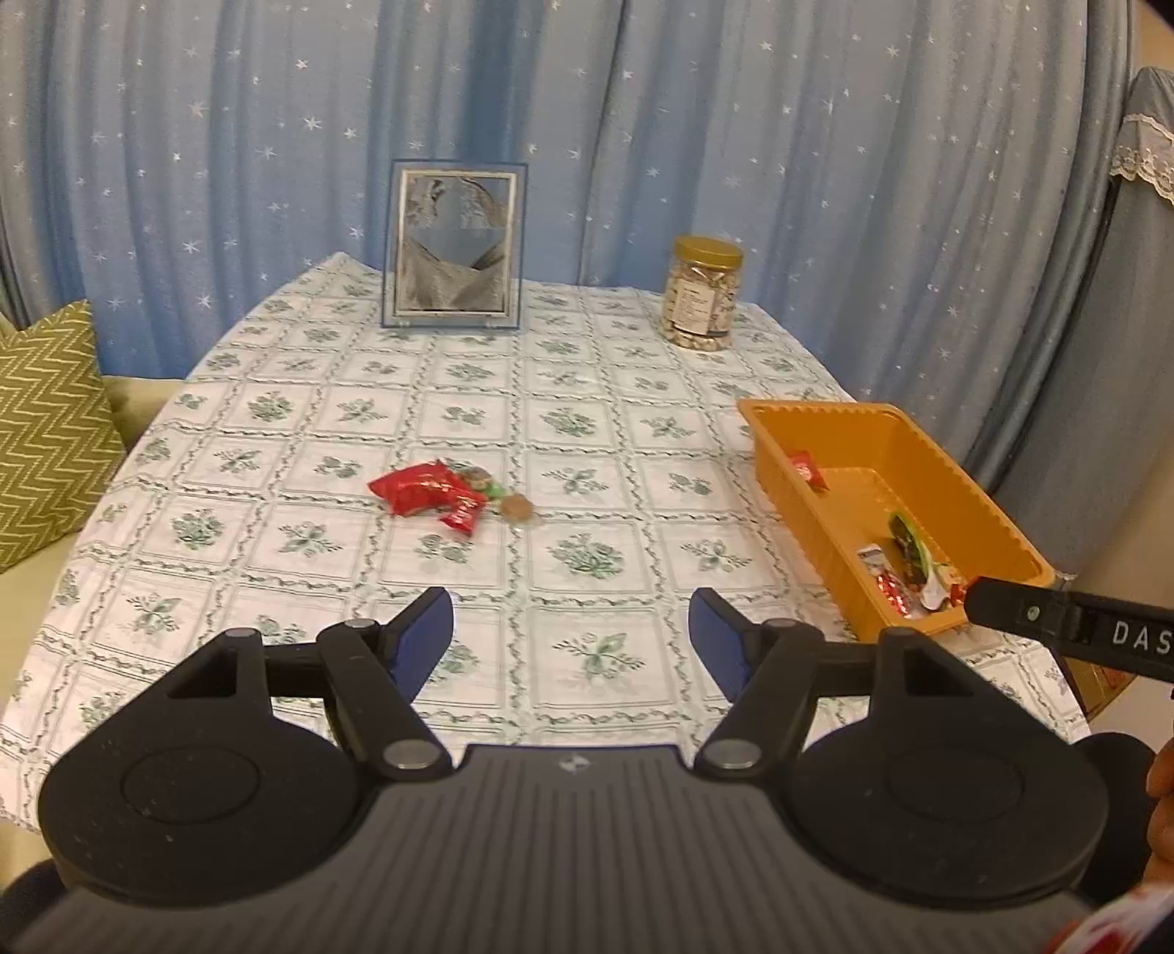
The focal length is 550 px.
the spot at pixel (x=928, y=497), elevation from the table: 28 mm
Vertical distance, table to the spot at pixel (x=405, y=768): 219 mm
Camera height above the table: 285 mm
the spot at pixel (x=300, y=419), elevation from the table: 0 mm
